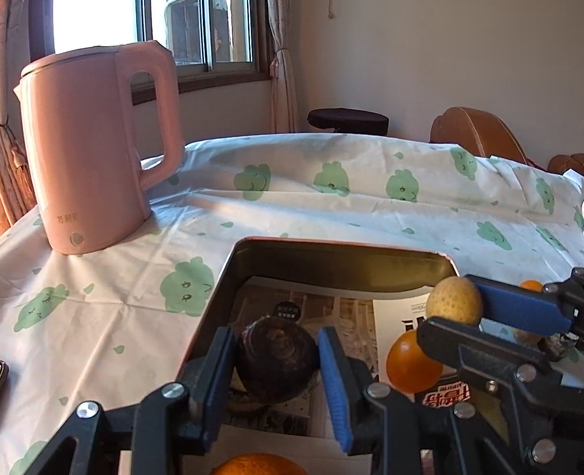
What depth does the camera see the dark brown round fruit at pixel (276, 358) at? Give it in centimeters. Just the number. 10.4
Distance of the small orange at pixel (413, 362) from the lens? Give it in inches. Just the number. 5.1
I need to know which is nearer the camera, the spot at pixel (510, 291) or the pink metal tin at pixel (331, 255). spot at pixel (510, 291)
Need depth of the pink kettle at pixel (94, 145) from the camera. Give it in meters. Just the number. 0.226
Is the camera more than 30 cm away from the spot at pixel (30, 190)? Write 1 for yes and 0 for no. 1
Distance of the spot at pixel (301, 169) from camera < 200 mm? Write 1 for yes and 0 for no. 0
